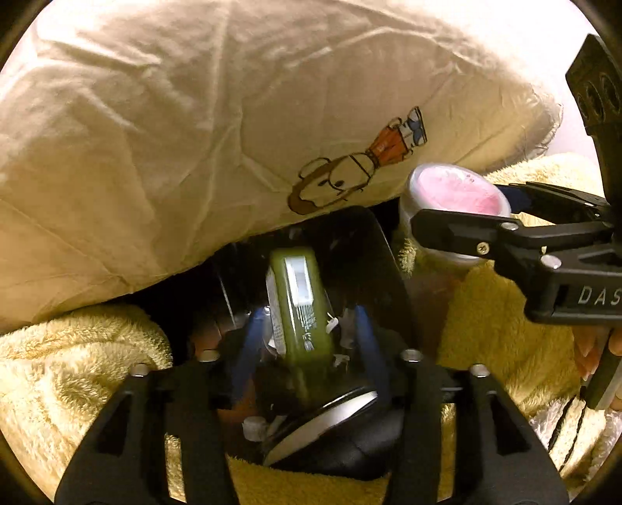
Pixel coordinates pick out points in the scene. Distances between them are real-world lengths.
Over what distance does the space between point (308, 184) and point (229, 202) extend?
5.8cm

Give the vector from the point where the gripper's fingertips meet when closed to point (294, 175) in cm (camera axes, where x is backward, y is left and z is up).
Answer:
(-1.6, 1.0, 8.2)

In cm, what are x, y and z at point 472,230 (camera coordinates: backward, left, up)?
(-7.9, -6.4, 0.8)

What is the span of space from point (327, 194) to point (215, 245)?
9.9 centimetres

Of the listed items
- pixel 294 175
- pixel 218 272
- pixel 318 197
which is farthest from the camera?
pixel 218 272

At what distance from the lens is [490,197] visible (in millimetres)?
106

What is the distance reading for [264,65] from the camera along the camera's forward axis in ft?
0.231

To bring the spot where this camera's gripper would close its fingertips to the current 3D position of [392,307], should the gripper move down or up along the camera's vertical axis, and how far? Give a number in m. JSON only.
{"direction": "down", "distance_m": 0.033}

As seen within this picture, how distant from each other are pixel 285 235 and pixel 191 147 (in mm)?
163

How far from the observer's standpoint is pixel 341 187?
0.189 m

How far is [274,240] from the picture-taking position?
0.797 feet

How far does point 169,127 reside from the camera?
0.244 feet

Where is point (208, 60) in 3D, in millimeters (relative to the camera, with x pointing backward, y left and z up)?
(-59, 36, 67)

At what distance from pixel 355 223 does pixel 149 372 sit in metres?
0.249

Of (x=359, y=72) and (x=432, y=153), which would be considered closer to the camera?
(x=359, y=72)

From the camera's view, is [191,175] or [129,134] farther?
[191,175]

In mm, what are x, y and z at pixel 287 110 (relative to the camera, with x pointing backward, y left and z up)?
(-97, 11, 64)

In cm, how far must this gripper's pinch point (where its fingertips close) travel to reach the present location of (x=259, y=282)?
10.9

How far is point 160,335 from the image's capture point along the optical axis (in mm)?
260

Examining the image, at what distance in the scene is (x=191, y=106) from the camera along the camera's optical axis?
2.82 inches

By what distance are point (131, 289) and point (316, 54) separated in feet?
0.795

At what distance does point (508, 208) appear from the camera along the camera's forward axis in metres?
0.100

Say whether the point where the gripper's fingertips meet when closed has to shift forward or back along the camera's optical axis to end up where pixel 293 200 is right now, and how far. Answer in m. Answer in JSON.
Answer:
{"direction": "forward", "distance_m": 0.046}

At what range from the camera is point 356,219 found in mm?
274

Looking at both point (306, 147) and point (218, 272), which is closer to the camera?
point (306, 147)

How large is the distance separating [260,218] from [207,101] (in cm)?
11.0

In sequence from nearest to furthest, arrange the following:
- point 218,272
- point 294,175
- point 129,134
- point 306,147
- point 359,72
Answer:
point 129,134
point 359,72
point 306,147
point 294,175
point 218,272
